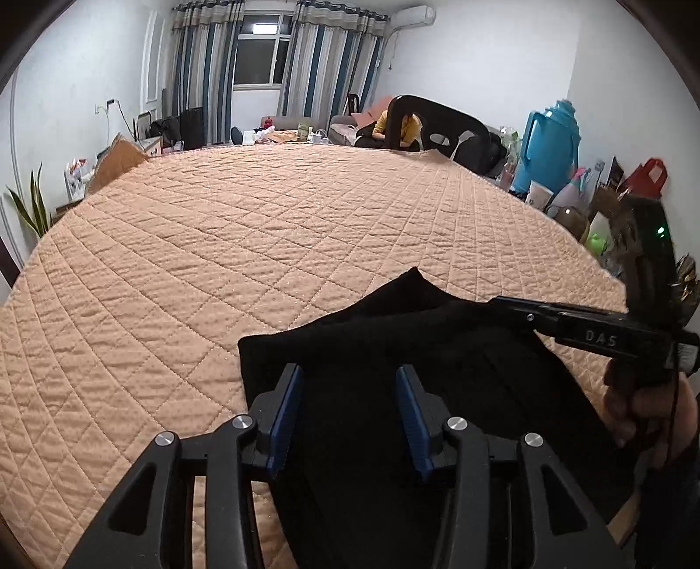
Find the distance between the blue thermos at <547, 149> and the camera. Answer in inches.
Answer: 19.8 in
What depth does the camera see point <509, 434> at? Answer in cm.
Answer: 10.7 cm
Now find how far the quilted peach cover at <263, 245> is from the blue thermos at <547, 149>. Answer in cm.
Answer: 78.8 cm
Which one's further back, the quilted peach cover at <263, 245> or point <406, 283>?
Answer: The quilted peach cover at <263, 245>
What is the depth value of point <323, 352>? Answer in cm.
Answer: 13.4 cm
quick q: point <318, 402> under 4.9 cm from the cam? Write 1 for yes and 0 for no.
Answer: 0
